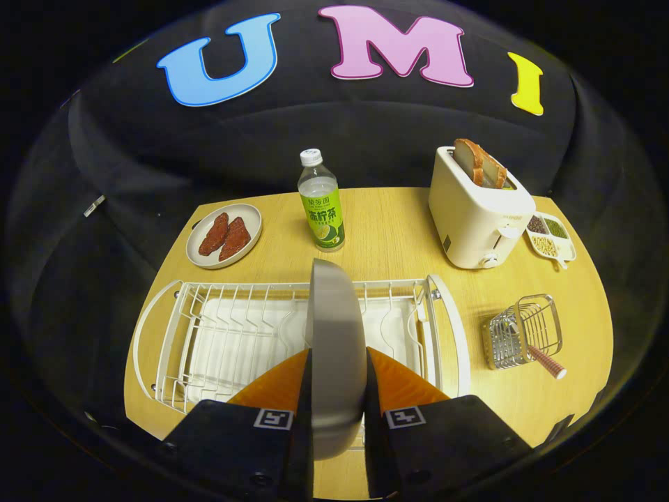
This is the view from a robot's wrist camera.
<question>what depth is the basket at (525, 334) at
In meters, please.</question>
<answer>0.176 meters</answer>
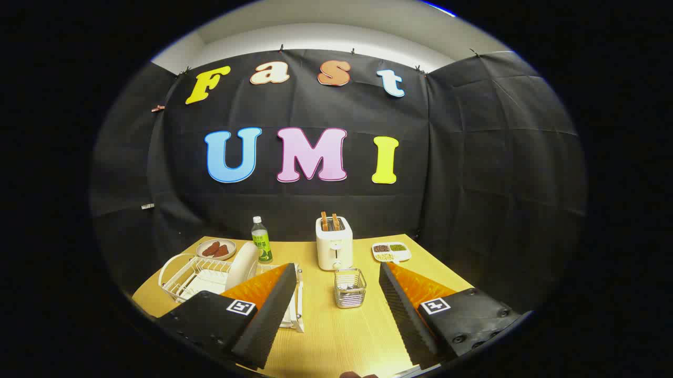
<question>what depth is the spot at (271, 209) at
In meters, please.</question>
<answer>0.815 meters</answer>
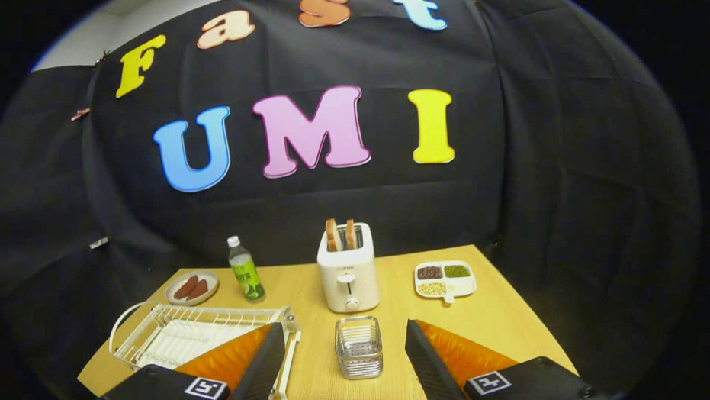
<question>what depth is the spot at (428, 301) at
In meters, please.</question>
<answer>0.528 meters</answer>
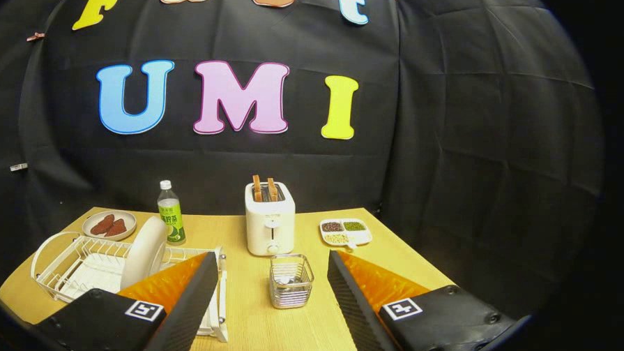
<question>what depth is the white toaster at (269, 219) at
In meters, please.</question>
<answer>0.516 meters</answer>
